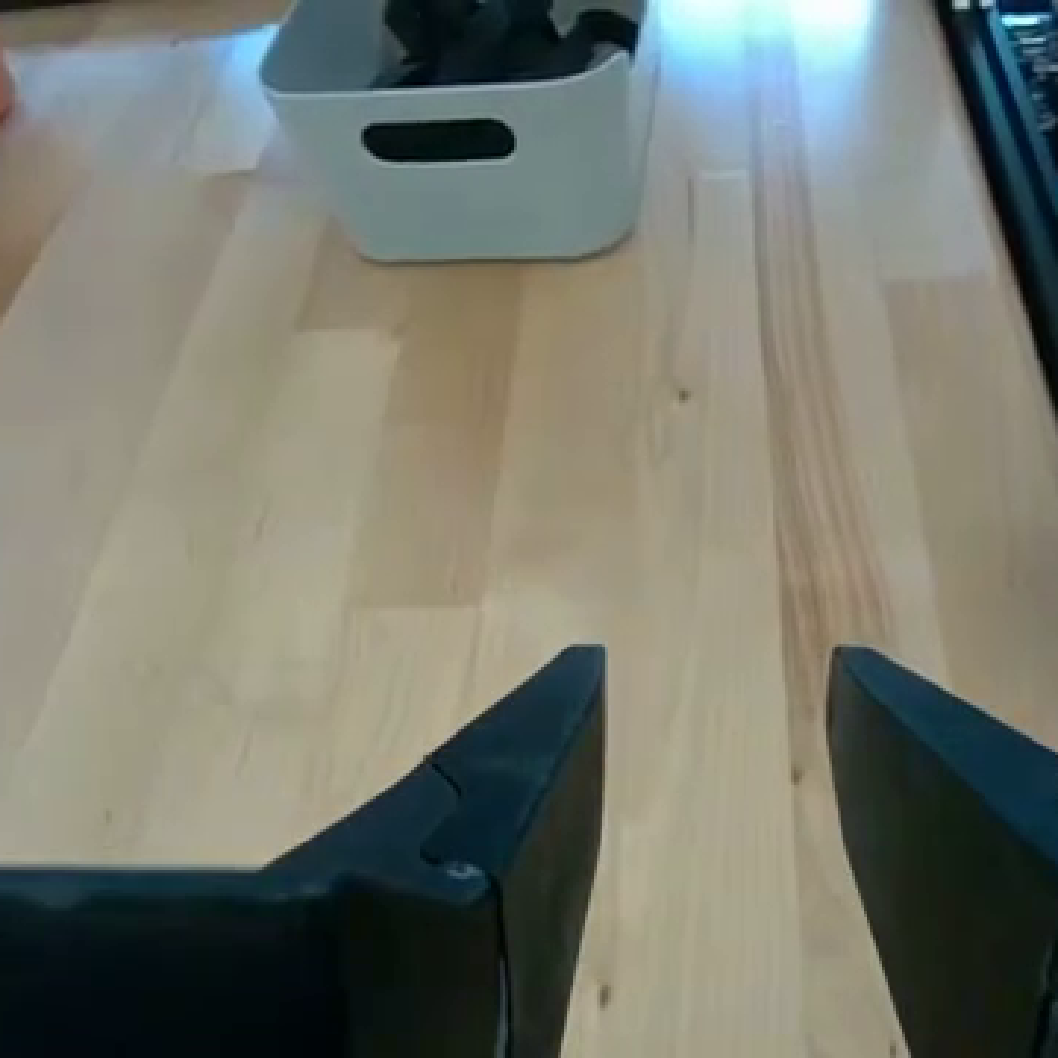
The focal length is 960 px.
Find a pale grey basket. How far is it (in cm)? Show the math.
Position in the image: (545, 201)
Edge pixels: (286, 130), (648, 130)
Size in the image = 648 - 286 = 362 px
True size ~ 13.3 cm
Distance = focal length * true size / size in the image = 960 * 13.3 / 362 = 35.3 cm
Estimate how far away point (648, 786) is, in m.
0.27
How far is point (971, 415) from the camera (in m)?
0.33
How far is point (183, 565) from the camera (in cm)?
32.6
